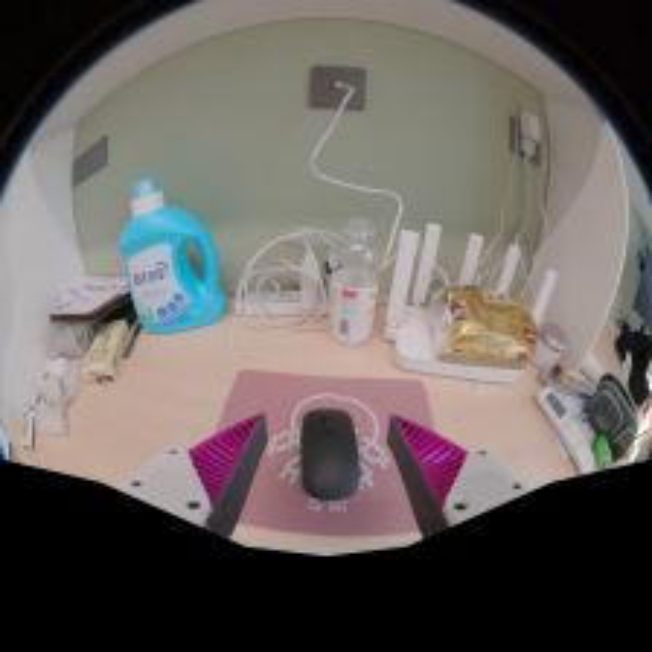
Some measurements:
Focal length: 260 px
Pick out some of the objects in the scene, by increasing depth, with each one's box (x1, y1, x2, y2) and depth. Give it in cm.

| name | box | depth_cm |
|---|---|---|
| pink mouse pad | [218, 370, 434, 536] | 20.4 |
| black computer mouse | [300, 410, 361, 501] | 23.5 |
| gold foil snack bag | [440, 285, 538, 370] | 30.3 |
| clear plastic bottle | [329, 218, 378, 346] | 33.4 |
| white small can | [329, 279, 378, 346] | 34.8 |
| blue detergent bottle | [119, 178, 227, 335] | 36.0 |
| white coiled cable | [233, 82, 405, 332] | 46.9 |

